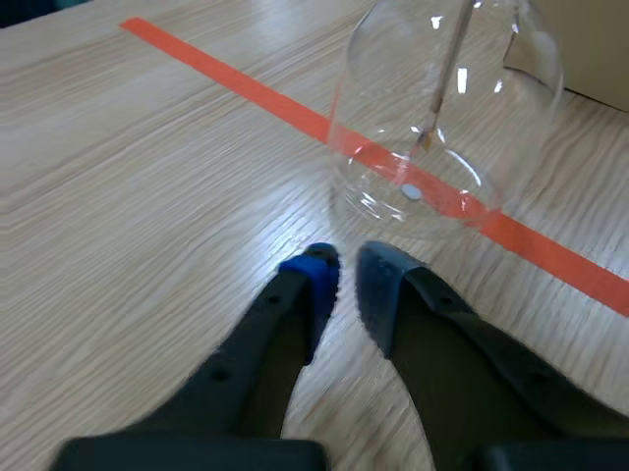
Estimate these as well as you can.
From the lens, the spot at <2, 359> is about 0.150 metres away.
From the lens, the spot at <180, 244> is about 0.185 metres away.
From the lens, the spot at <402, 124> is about 0.242 metres away.
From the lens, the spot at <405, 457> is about 0.132 metres away.
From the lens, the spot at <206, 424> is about 0.071 metres away.
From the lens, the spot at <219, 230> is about 0.190 metres away.
